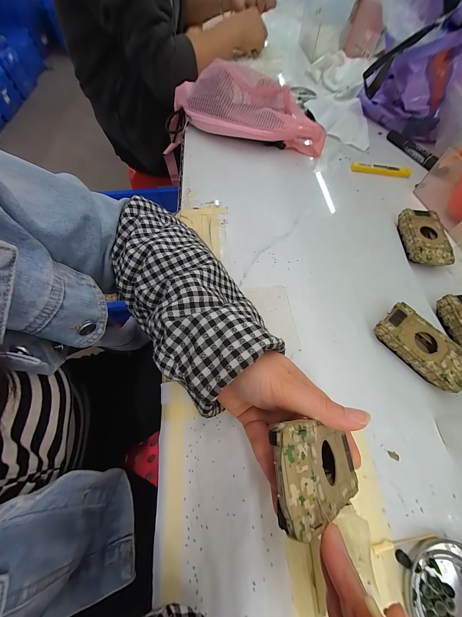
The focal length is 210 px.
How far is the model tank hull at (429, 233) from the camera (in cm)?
31.0
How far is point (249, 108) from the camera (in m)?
0.36
